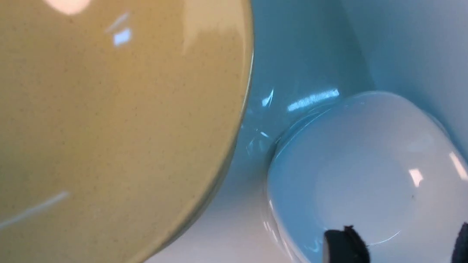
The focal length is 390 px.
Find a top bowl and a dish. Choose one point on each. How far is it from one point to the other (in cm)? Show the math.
Top bowl: at (87, 130), depth ≈ 21.3 cm
Dish: at (375, 173), depth ≈ 28.1 cm
Offset across the image ≈ 17.8 cm
Depth offset = 28.1 - 21.3 = 6.8 cm
Straight-line distance = √(offset across the image² + depth offset²) = √(17.8² + 6.8²) = 19.1 cm
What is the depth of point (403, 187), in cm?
27.7
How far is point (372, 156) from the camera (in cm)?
28.0
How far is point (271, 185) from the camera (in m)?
0.251
